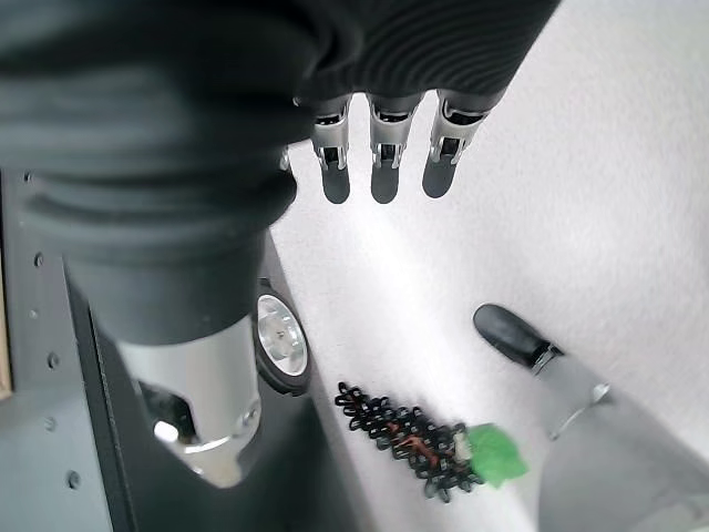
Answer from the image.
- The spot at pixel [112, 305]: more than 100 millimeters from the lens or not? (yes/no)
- No.
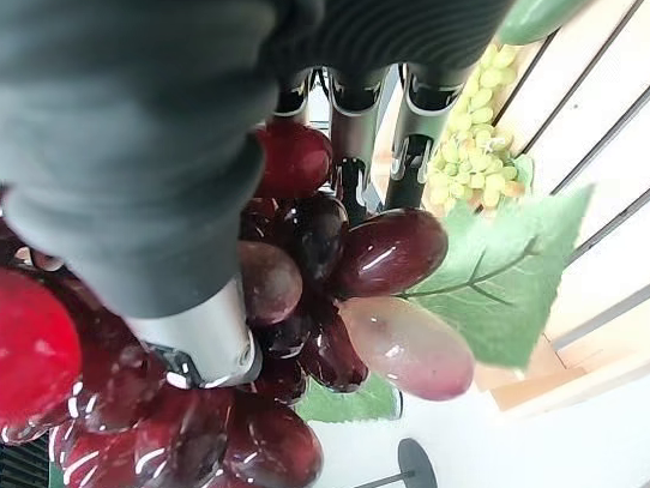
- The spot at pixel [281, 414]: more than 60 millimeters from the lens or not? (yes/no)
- Yes.
